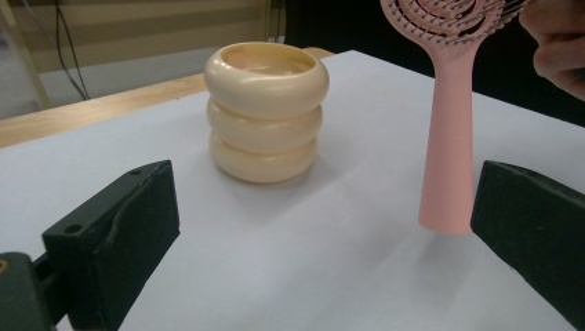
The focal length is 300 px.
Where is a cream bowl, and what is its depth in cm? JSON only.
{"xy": [266, 79], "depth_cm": 21.3}
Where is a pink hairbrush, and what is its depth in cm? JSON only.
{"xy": [442, 36], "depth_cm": 16.9}
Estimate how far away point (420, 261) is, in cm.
22.2
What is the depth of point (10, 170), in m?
0.254
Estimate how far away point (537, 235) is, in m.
0.074
